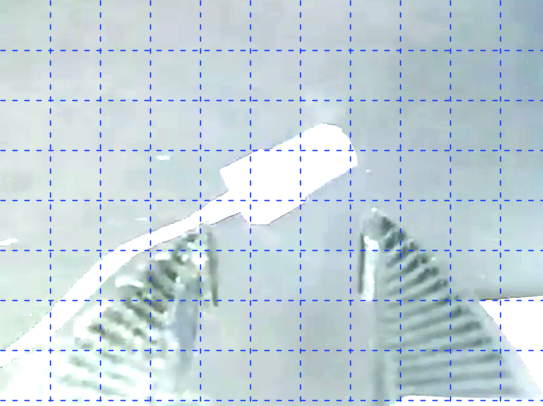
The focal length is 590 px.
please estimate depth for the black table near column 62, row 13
197 mm

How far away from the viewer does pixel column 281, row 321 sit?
245 mm

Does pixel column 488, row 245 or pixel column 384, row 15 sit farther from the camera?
Pixel column 488, row 245

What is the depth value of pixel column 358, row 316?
252 mm

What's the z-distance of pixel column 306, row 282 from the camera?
243 mm

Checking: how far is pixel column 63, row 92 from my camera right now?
204 mm

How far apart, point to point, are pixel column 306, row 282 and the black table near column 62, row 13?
136 mm

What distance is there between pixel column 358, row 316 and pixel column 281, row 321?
33 mm

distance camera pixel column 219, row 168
223 mm

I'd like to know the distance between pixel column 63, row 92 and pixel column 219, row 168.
61 mm

